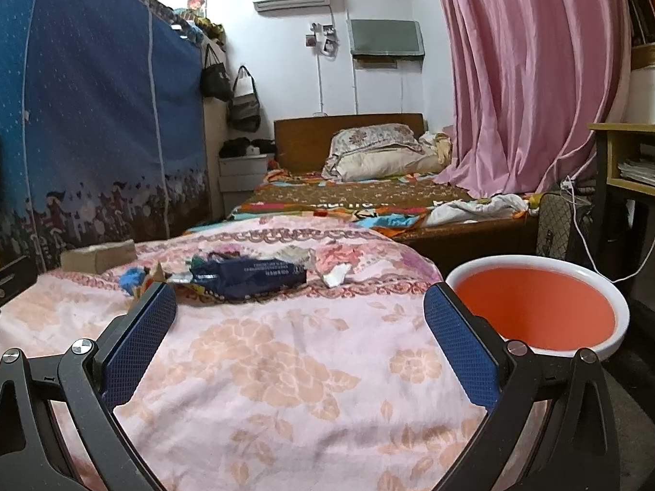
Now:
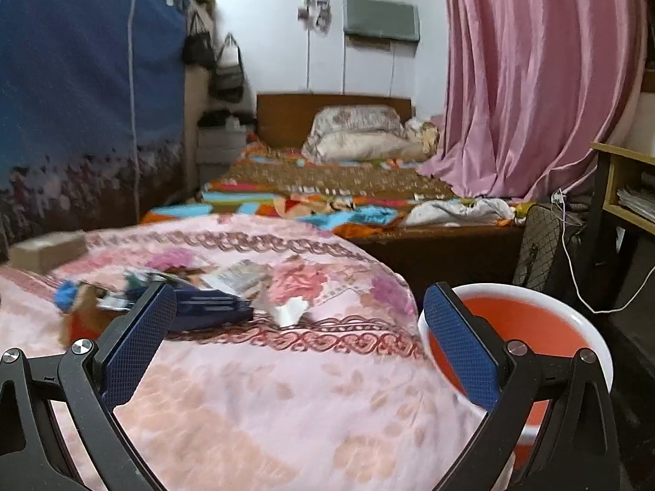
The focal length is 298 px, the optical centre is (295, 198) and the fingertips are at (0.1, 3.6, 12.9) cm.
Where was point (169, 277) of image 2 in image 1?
[227, 256]
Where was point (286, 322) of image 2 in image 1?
[333, 283]
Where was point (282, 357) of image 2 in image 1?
[334, 302]
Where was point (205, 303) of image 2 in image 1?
[265, 268]
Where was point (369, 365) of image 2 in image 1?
[407, 300]
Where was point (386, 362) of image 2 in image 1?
[420, 297]
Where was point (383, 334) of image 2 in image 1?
[415, 281]
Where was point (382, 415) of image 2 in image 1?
[424, 332]
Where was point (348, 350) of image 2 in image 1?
[389, 292]
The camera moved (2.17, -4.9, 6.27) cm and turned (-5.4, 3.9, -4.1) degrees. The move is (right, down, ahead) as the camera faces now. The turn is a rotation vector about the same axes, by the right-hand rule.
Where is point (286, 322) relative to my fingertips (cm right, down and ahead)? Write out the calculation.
Match in image 1: (333, 283)
Lens distortion: too large to triangulate
Estimated depth ~ 25.1 cm
Right of the camera ~ -0.9 cm
Down from the camera ~ 11.2 cm
Offset = (right, down, depth) - fingertips = (-0.9, 11.2, 25.1) - (0.1, 3.6, 12.9) = (-1.0, 7.6, 12.2) cm
Between the fingers? no
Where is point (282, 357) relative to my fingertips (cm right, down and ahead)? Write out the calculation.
Match in image 1: (334, 302)
Lens distortion: too large to triangulate
Estimated depth ~ 20.1 cm
Right of the camera ~ -1.0 cm
Down from the camera ~ 12.0 cm
Offset = (right, down, depth) - fingertips = (-1.0, 12.0, 20.1) - (0.1, 3.6, 12.9) = (-1.1, 8.4, 7.2) cm
Between the fingers? no
